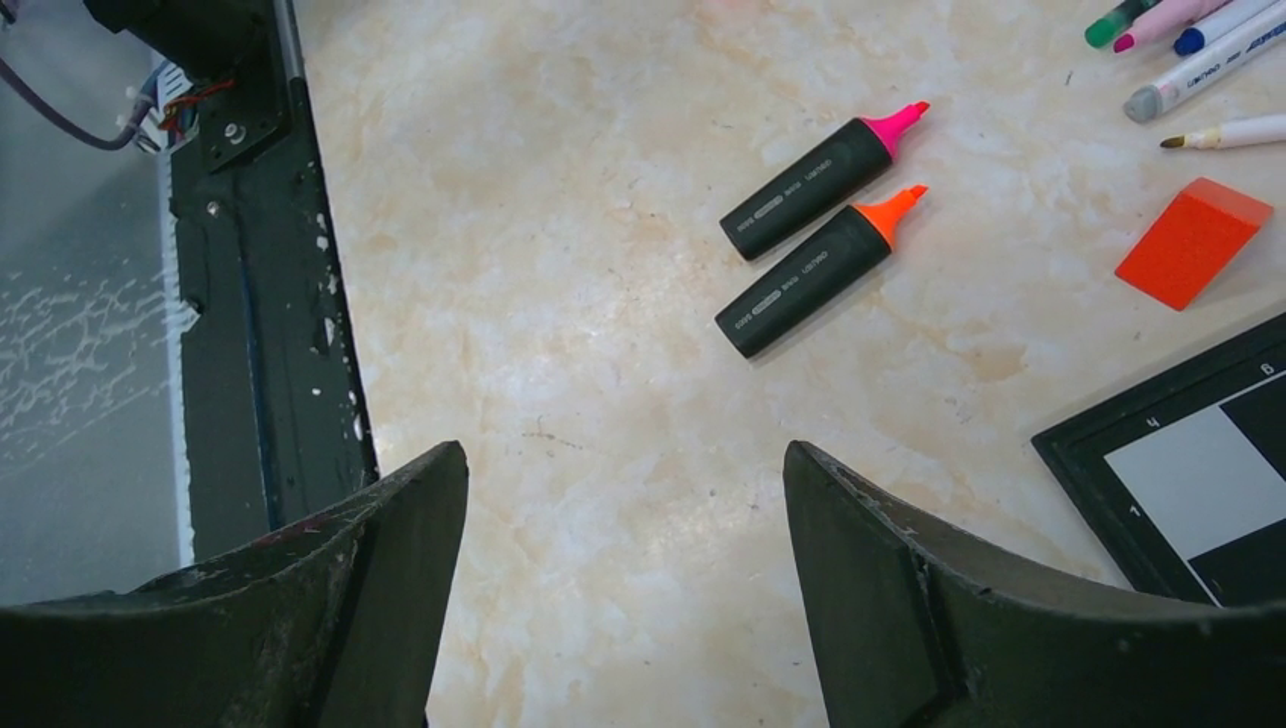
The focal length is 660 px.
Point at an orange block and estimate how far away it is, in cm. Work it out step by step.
Pixel: (1212, 219)
Opposite edges: (1163, 212), (1222, 267)
Apparent span = √((1222 − 1163)² + (267 − 212)²) = 81 px
Physical span ≈ 2.6 cm
Depth = focal length × physical span / apparent span = 660 × 2.6 / 81 = 21.2 cm
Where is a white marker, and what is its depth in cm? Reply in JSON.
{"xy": [1189, 75], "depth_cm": 24.2}
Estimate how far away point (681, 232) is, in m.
0.31
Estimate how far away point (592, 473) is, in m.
0.29
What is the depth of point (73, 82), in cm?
54.6
